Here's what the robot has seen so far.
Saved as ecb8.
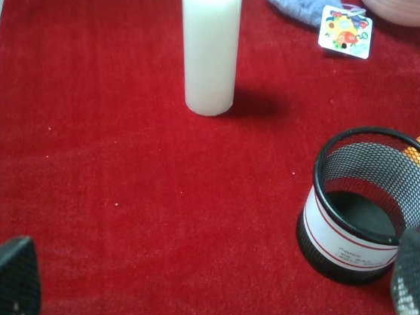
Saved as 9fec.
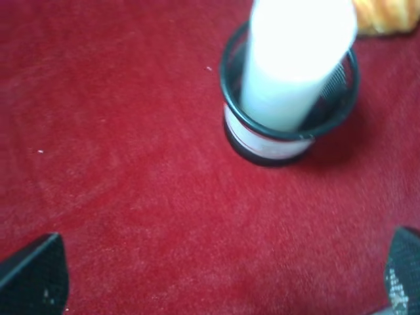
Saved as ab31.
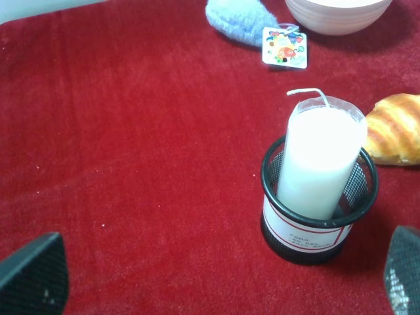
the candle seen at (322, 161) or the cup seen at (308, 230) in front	The candle
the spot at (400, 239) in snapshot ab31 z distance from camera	0.115 metres
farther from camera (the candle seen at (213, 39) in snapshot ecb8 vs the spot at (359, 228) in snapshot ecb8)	The candle seen at (213, 39) in snapshot ecb8
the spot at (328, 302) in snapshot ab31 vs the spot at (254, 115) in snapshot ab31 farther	The spot at (254, 115) in snapshot ab31
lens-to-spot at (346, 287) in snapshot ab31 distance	0.354 metres
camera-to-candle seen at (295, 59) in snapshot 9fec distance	0.198 metres
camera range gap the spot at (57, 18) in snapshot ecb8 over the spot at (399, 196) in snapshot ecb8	0.163 metres
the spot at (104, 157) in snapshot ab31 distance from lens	0.444 metres
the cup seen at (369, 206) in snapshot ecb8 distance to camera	0.394 metres
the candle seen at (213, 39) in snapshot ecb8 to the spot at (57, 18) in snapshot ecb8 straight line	0.247 metres
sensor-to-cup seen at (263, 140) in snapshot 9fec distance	0.267 metres
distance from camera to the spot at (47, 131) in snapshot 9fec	0.344 metres
